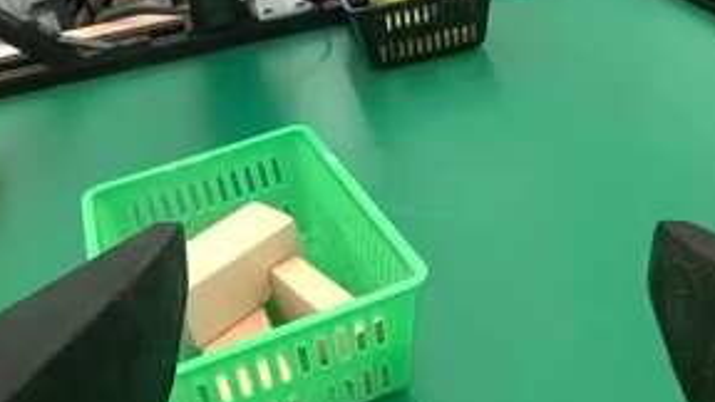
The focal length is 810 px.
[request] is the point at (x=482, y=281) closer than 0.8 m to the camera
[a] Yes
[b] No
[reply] [a] Yes
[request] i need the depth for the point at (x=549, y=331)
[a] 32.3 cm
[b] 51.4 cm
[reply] [a] 32.3 cm
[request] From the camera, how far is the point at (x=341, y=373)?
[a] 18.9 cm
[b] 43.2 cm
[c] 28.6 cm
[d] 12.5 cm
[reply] [c] 28.6 cm
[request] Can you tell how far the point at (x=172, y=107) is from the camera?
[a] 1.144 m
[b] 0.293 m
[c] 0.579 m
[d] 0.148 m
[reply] [c] 0.579 m
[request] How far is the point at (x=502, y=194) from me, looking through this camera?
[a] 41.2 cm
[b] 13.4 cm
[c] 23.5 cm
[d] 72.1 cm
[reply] [a] 41.2 cm
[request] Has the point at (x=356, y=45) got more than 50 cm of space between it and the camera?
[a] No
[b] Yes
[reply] [b] Yes
